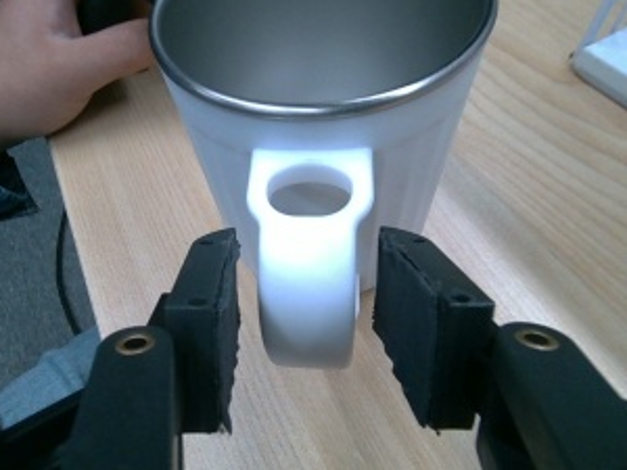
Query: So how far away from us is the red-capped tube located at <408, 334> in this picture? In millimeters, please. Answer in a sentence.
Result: I don't see any red-capped tube in this image.
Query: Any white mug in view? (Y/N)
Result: Y
